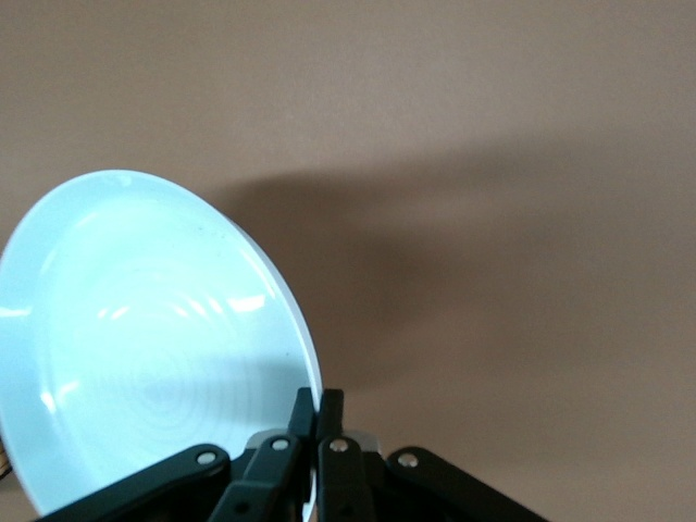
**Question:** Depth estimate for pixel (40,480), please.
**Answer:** About 0.186 metres.

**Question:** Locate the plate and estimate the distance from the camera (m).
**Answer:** (141,348), 0.182 metres

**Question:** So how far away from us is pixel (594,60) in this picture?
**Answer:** About 0.281 metres.

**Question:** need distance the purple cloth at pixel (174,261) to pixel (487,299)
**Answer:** Not in view.

